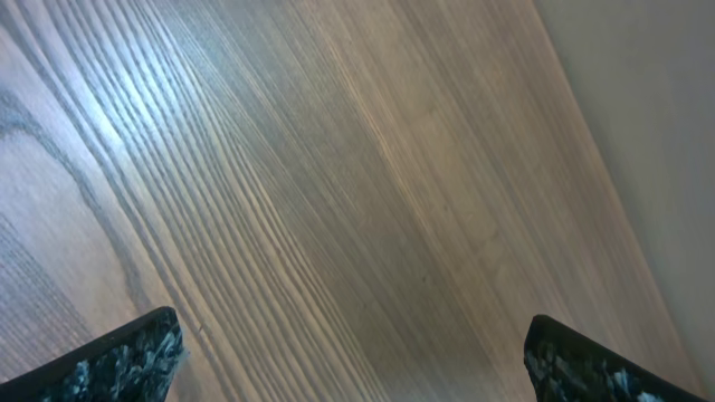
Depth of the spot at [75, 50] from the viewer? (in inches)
Its depth is about 9.8 inches.
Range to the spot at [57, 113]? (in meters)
0.241 meters, roughly.
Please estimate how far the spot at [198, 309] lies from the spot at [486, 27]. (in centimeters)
Roughly 46.6 centimeters in a straight line.
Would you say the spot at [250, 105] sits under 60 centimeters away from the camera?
Yes.
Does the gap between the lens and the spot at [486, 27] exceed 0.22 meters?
Yes.
